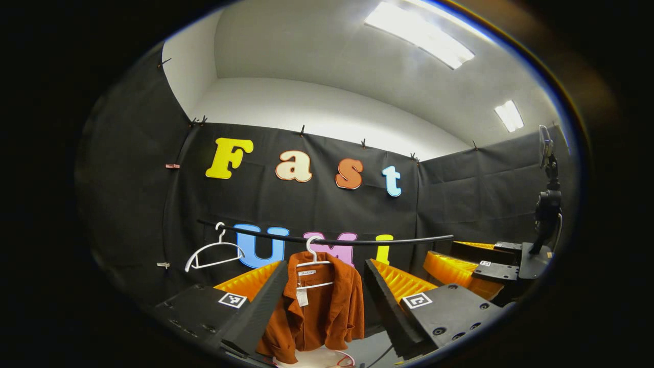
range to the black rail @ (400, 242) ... 39.9 centimetres
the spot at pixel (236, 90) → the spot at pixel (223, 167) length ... 158.8 centimetres
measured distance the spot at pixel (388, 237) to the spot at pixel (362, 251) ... 21.9 centimetres
